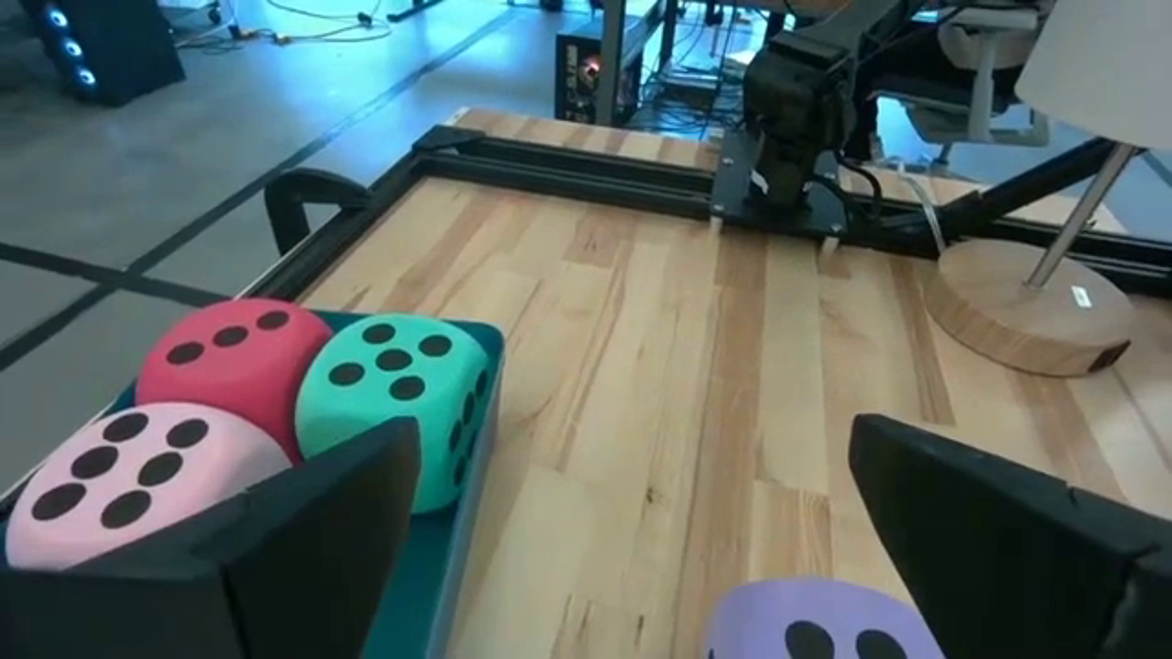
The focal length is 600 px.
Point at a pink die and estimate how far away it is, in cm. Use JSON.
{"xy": [169, 456], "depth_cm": 24.9}
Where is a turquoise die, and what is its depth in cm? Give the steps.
Pixel: (400, 367)
Edge pixels: (304, 380), (478, 431)
Size in the image = √((478 − 304)² + (431 − 380)²) = 181 px
True size ≈ 8.9 cm
Distance = focal length × true size / size in the image = 600 × 8.9 / 181 = 29.5 cm
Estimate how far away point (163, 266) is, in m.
1.90
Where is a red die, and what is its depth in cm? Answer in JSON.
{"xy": [229, 359], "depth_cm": 29.4}
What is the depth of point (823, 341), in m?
0.45
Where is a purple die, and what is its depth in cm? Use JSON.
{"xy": [788, 619], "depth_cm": 21.3}
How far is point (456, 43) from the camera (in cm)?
375.0
